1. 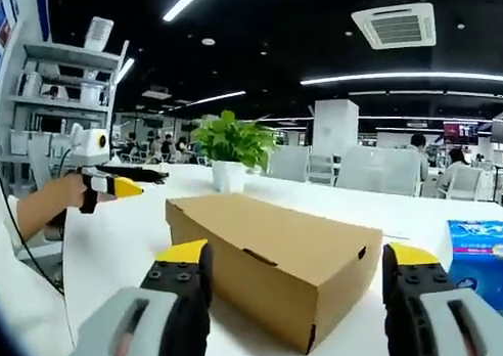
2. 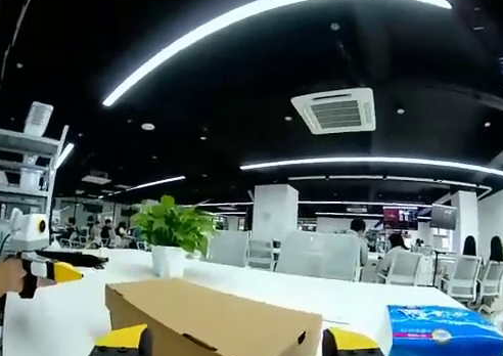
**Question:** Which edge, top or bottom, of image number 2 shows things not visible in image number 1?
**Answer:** Top

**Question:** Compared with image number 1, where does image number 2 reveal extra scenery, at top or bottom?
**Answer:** Top

